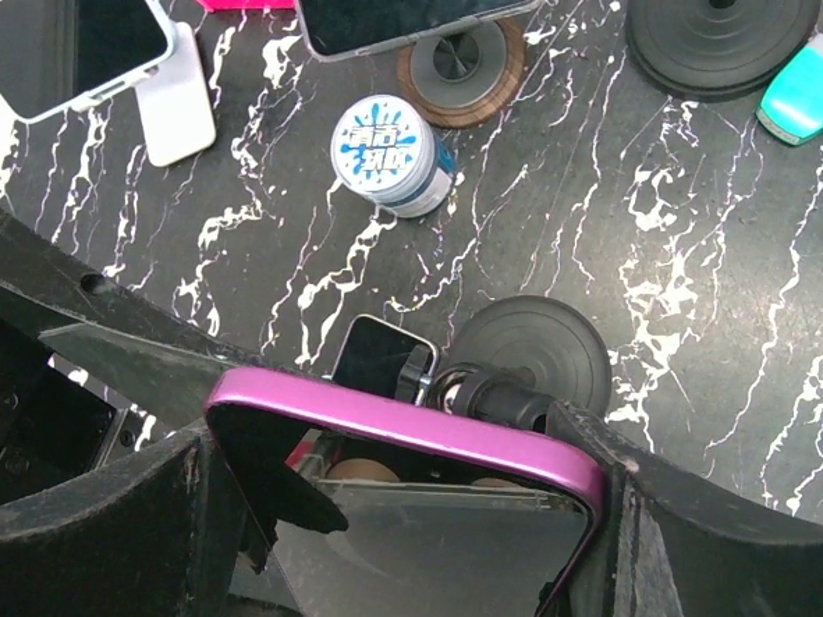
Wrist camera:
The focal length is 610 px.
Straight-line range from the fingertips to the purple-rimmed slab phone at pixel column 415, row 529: 1.4 in.
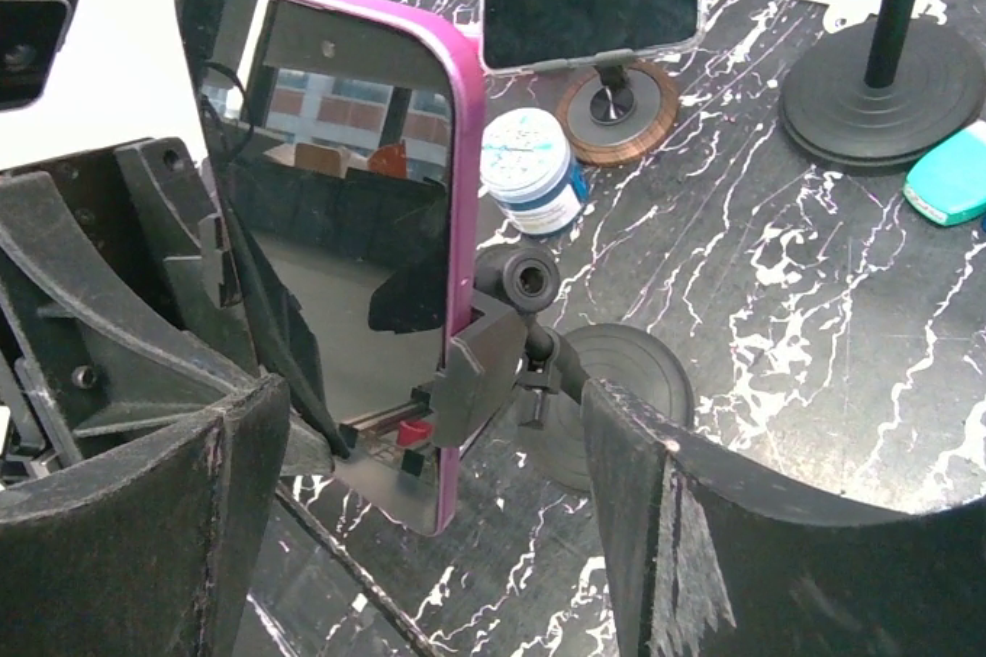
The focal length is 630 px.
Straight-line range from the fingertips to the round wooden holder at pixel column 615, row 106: 15.2 in.
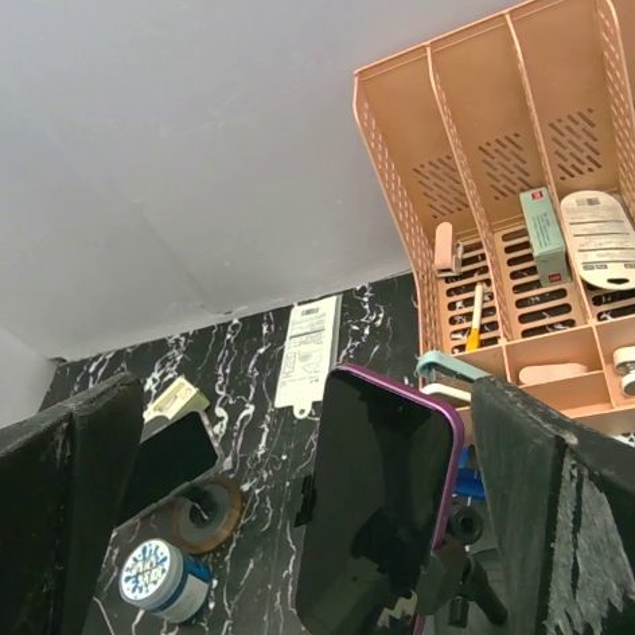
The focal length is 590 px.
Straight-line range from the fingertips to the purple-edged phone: 5.0 in.
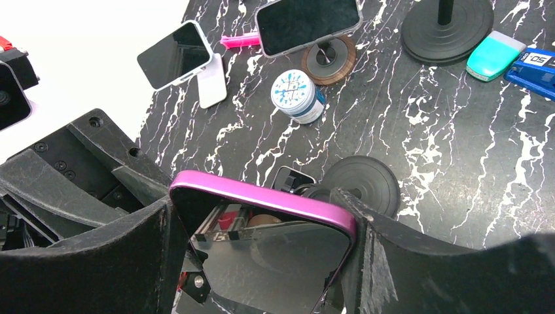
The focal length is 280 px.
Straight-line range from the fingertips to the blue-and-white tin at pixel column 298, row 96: 11.2 in.
